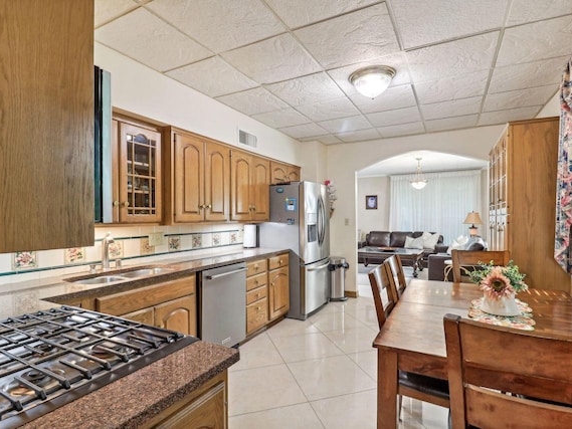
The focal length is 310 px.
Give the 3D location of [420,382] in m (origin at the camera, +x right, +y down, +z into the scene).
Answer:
(0.64, 0.80, 1.44)

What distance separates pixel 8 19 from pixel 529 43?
274 cm

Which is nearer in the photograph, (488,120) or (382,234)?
(488,120)

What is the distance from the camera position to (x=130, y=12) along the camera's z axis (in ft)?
6.02

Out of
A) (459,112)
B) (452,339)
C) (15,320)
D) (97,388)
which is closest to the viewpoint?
(97,388)

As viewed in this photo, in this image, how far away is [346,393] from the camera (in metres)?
2.21

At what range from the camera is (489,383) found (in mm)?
873

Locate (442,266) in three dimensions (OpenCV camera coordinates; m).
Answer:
(2.42, 0.80, 4.64)

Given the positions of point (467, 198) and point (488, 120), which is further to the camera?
point (467, 198)

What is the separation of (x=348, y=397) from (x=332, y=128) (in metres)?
3.10

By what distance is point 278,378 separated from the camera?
7.98 ft

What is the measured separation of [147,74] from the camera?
251 centimetres

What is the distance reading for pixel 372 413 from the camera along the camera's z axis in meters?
1.97

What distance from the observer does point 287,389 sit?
228 centimetres

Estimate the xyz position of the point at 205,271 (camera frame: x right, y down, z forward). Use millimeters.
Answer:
(-664, 477, 2583)

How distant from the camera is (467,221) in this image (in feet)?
20.4

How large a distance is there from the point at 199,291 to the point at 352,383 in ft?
4.59

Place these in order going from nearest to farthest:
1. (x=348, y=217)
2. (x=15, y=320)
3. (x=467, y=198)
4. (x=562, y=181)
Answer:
(x=15, y=320) < (x=562, y=181) < (x=348, y=217) < (x=467, y=198)

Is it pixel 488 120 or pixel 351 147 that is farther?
pixel 351 147

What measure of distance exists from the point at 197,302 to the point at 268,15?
2.13 m

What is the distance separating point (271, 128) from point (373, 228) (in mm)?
5945

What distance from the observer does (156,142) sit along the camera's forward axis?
262 centimetres

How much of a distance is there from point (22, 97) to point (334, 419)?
217 centimetres
